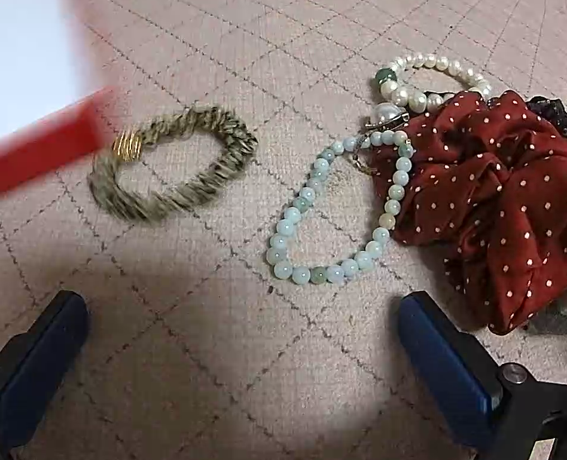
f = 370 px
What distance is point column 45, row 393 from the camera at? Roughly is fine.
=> 0.07 m.
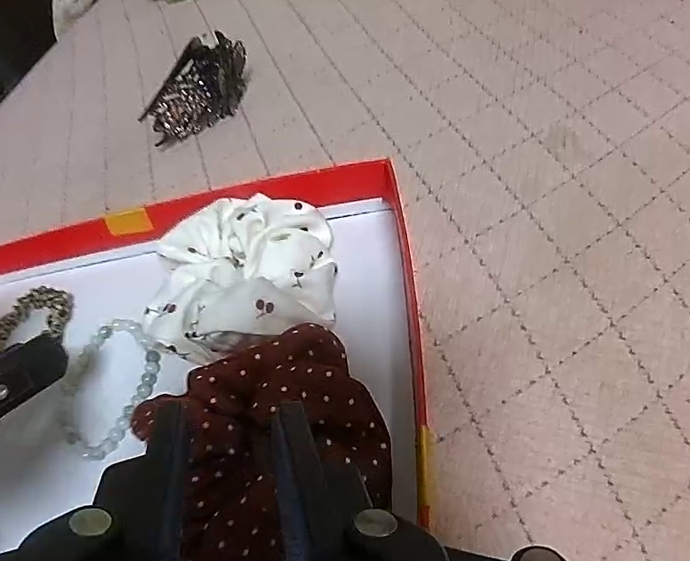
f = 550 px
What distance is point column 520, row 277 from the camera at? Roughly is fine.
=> 0.22 m.
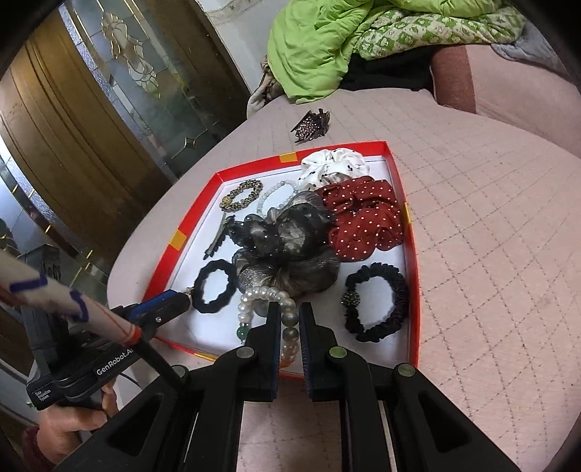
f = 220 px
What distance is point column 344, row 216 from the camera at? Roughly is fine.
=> 0.17 m.
